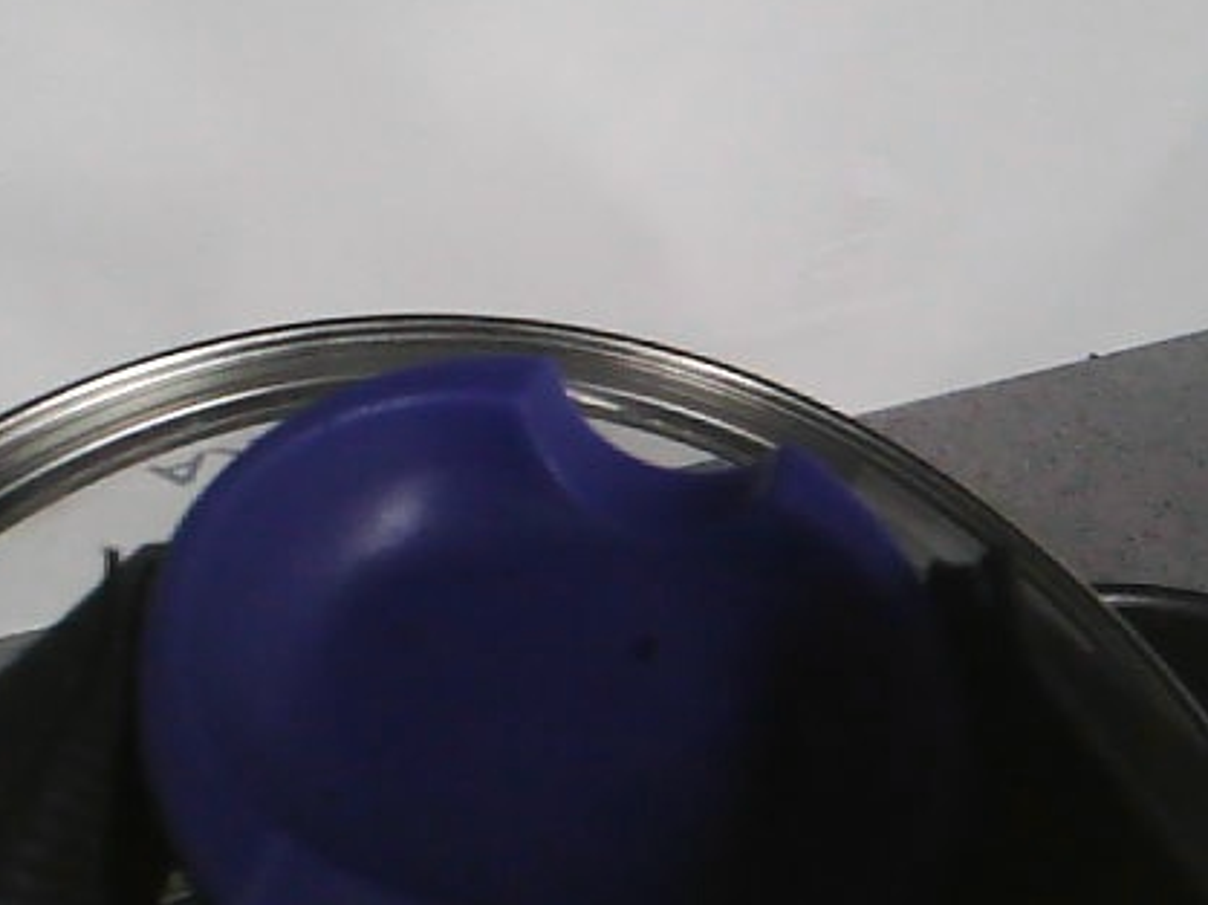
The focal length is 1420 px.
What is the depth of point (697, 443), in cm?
19.5
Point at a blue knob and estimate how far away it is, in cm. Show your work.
Location: (524, 709)
Endpoints: (143, 679), (949, 679)
Apparent size = 949 - 143 = 806 px
Real size: about 5.4 cm
Distance = focal length * real size / apparent size = 1420 * 5.4 / 806 = 9.5 cm
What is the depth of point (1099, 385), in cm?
56.3
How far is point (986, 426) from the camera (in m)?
0.535
